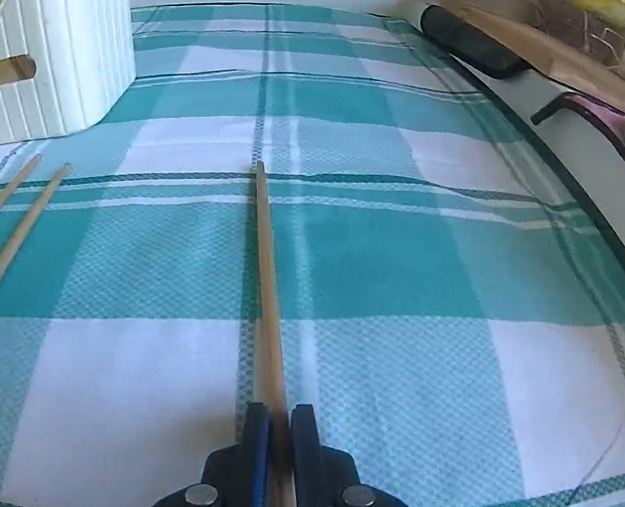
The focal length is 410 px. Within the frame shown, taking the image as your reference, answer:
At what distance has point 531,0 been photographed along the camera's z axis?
0.616 m

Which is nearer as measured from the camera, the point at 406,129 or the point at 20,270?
the point at 20,270

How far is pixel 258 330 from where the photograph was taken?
146mm

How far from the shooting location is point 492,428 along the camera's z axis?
0.415 ft

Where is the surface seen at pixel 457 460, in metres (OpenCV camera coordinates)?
(0.050, 0.067, 0.117)

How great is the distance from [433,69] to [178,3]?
0.430 m

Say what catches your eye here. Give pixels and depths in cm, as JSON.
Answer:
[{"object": "teal-and-white checked cloth", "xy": [418, 247], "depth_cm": 18.9}, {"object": "single wooden chopstick", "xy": [268, 280], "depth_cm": 16.2}]

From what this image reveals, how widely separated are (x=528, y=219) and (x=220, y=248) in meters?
0.177

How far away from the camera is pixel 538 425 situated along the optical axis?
0.421 ft

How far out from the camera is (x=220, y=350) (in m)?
0.137

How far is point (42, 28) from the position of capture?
181 mm

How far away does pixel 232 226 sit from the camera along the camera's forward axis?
185mm

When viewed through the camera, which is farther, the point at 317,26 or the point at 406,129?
the point at 317,26

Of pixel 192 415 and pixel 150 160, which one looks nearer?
pixel 192 415

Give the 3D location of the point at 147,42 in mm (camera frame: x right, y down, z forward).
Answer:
(-184, -256, 406)

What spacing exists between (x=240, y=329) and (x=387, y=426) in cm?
6.3

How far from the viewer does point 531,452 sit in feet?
0.393

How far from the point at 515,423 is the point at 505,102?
1.032 feet
